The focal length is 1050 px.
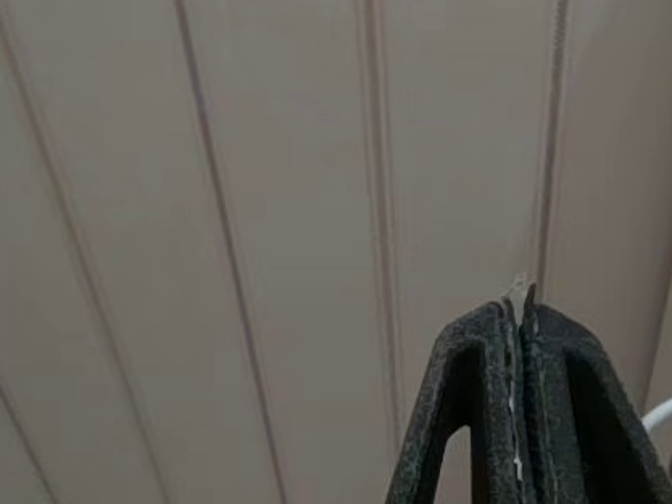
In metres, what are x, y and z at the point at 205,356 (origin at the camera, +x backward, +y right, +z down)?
(-0.947, -0.117, 0.097)

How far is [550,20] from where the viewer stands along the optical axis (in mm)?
683

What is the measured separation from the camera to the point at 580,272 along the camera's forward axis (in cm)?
82.0

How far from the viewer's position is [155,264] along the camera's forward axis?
0.878 m

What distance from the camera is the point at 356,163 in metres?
0.781

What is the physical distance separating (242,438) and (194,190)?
306mm

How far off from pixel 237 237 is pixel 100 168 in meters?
0.115

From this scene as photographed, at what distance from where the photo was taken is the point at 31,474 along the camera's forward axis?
1108 millimetres

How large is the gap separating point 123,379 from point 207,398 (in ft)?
0.258

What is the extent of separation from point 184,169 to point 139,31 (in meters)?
0.113

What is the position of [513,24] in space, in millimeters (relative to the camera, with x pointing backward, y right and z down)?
(-689, 114, -144)

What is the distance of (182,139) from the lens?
2.586 feet

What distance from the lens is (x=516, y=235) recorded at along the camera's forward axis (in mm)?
804

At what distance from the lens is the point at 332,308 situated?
2.903 ft

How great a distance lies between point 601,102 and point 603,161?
1.96 inches

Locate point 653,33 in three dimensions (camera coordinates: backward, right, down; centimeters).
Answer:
(-67.7, 20.3, -13.9)

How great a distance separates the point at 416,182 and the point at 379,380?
22.7 centimetres

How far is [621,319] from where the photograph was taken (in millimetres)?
848
